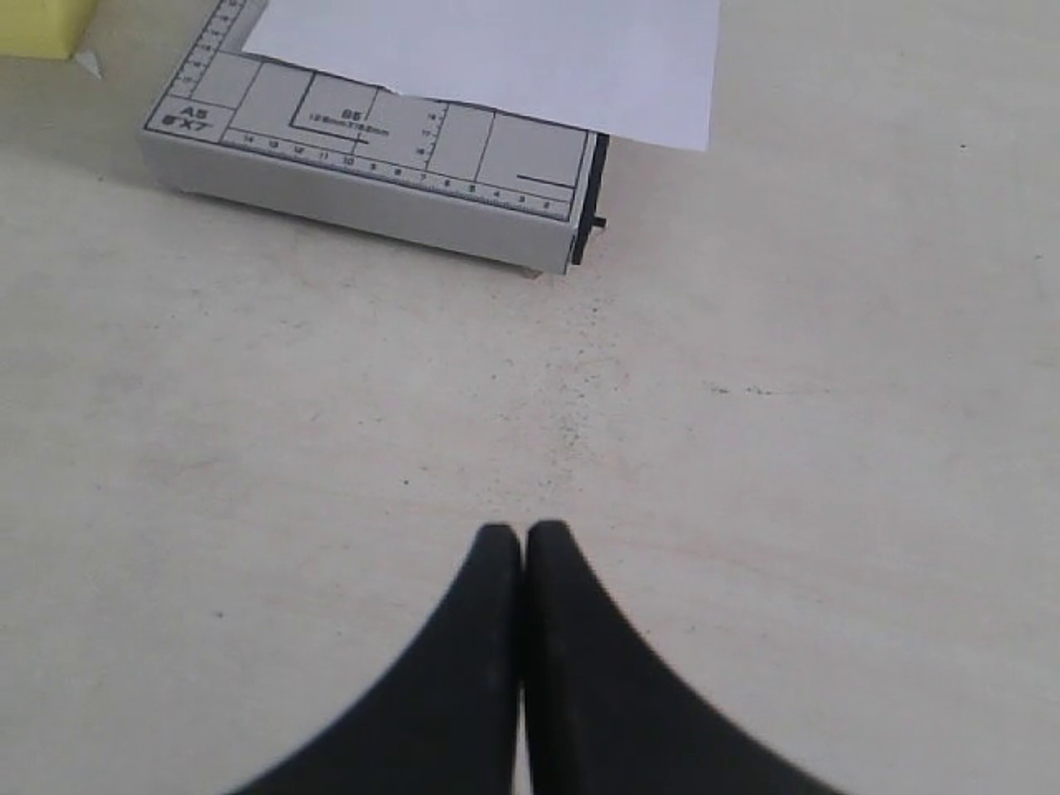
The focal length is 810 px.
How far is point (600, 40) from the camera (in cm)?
37.5
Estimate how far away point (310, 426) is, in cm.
30.8
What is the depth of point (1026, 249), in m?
0.39
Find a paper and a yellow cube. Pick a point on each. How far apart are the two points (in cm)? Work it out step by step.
Paper: pixel (620, 67), depth ≈ 36.7 cm
Yellow cube: pixel (38, 28), depth ≈ 37.9 cm
Offset across the image ≈ 26.8 cm
Depth offset = 37.9 − 36.7 = 1.2 cm
Distance = √(offset across the image² + depth offset²) = √(26.8² + 1.2²) = 26.8 cm
